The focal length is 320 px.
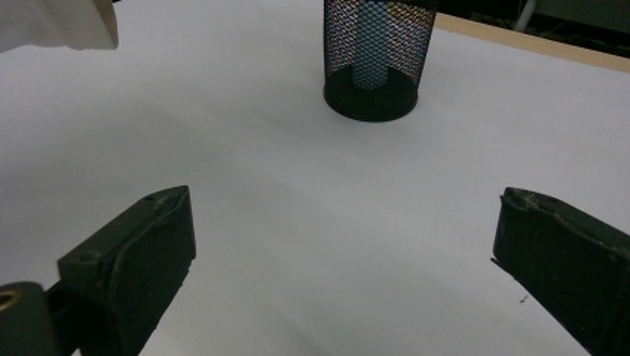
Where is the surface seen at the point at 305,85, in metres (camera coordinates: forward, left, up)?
(0.300, 0.008, 0.086)

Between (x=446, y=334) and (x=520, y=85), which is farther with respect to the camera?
(x=520, y=85)

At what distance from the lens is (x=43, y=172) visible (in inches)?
9.08

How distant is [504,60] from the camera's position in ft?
1.069

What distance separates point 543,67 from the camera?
316mm

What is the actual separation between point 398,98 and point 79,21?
20.9cm

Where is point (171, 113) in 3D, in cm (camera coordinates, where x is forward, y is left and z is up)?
(27.4, 12.1, 5.4)

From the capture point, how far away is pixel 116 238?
6.2cm

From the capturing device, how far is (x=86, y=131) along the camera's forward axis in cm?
26.1

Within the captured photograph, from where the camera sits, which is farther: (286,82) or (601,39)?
(601,39)

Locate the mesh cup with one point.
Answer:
(376, 57)

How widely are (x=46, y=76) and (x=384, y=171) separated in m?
0.339

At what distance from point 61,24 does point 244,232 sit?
0.145 metres

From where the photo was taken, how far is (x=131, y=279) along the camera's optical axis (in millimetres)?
61

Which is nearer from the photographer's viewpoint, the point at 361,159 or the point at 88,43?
the point at 88,43

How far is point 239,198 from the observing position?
213 millimetres

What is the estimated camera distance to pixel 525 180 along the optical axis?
220mm

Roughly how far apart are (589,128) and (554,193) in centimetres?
8.8
